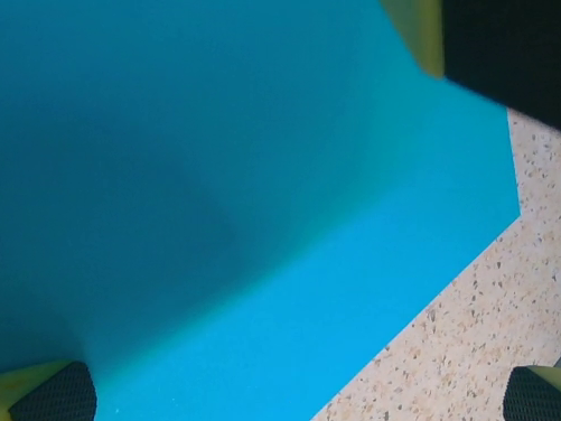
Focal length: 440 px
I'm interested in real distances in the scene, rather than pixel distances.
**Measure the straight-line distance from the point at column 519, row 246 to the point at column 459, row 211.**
5.5 cm

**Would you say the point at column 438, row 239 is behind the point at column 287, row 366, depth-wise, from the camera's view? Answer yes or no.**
Yes

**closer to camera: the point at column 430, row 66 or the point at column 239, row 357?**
The point at column 430, row 66

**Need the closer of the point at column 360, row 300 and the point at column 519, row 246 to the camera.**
The point at column 360, row 300

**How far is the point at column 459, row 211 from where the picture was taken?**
16.5 cm

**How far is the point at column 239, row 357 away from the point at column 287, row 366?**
1.8 cm

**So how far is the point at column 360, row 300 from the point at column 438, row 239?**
4.3 cm

